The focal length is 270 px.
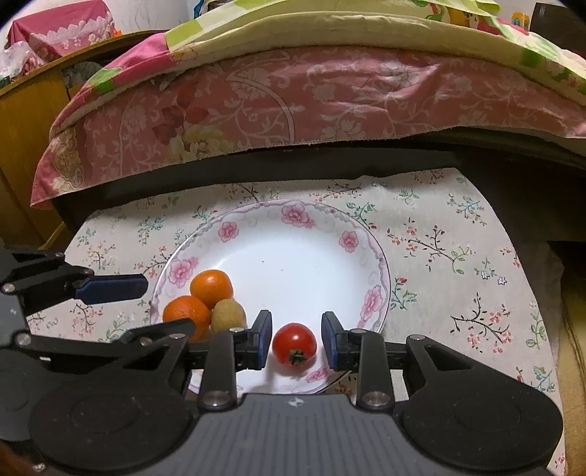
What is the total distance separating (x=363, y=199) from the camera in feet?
0.899

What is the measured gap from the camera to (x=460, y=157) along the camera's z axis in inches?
10.61

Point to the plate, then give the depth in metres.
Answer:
(293,216), 0.249 metres

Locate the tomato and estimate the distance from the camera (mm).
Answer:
(293, 344), 156 mm

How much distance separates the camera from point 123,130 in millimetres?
288

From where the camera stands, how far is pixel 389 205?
259 mm

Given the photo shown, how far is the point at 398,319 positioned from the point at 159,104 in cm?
34.5

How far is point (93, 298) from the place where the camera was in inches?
5.26

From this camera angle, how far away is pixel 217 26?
22.2cm

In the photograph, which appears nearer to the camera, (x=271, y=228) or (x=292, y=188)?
(x=271, y=228)

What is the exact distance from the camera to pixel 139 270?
262mm

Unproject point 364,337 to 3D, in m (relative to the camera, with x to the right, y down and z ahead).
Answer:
(0.025, 0.031, 0.095)

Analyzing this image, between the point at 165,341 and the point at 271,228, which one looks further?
the point at 271,228

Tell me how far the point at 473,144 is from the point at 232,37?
11.80 inches

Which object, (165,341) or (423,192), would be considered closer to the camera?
(165,341)

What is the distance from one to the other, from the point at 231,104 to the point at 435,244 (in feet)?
0.848

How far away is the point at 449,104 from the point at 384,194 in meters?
0.131

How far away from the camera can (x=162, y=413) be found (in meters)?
0.045

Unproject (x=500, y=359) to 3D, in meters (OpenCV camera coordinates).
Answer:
(0.150, 0.077, 0.147)
